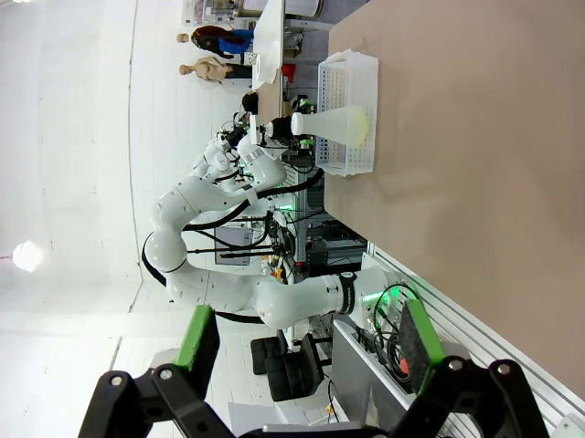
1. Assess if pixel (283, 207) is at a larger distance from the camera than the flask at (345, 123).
Yep
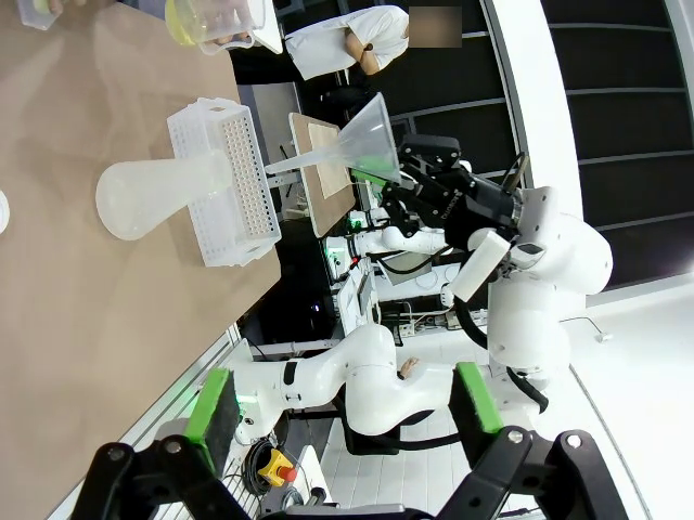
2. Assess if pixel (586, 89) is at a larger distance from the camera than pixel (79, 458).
Yep
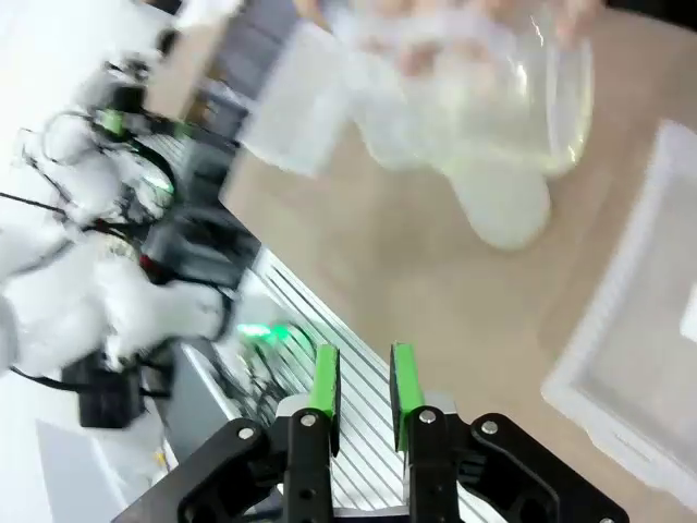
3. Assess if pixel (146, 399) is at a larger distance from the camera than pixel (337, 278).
Yep
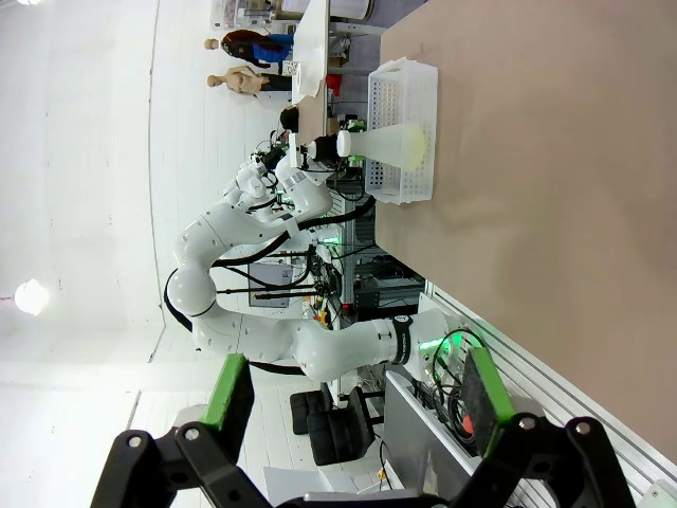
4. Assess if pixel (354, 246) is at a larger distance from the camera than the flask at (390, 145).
Yep
